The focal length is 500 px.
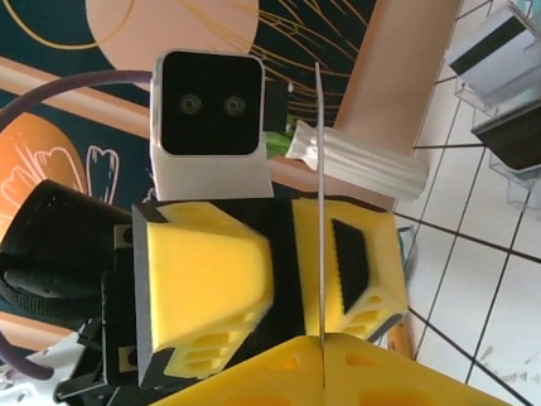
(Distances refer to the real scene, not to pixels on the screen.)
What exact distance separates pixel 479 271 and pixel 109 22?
60.8cm

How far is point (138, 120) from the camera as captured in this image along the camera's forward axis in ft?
2.433

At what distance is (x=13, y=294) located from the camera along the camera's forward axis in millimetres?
264

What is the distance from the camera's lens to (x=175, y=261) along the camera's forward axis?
0.130 meters

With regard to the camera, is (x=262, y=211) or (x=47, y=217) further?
(x=47, y=217)

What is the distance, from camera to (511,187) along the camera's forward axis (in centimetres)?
44.0

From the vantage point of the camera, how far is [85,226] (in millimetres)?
256

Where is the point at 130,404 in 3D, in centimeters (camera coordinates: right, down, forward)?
(-7.8, 11.3, 29.3)

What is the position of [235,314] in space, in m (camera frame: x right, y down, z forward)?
(-0.008, 0.027, 0.125)

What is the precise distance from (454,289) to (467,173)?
132 mm

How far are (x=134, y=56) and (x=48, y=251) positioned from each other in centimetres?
55.6

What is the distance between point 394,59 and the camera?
0.772 m

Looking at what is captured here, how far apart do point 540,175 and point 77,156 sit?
61.4 cm

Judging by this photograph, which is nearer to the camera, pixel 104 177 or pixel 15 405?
pixel 15 405

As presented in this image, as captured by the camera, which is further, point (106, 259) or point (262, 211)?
point (106, 259)

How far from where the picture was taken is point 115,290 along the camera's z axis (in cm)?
19.3

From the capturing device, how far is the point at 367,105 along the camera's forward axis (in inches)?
30.50

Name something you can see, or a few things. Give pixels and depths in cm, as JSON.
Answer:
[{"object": "black card", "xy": [535, 130], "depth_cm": 33.1}]
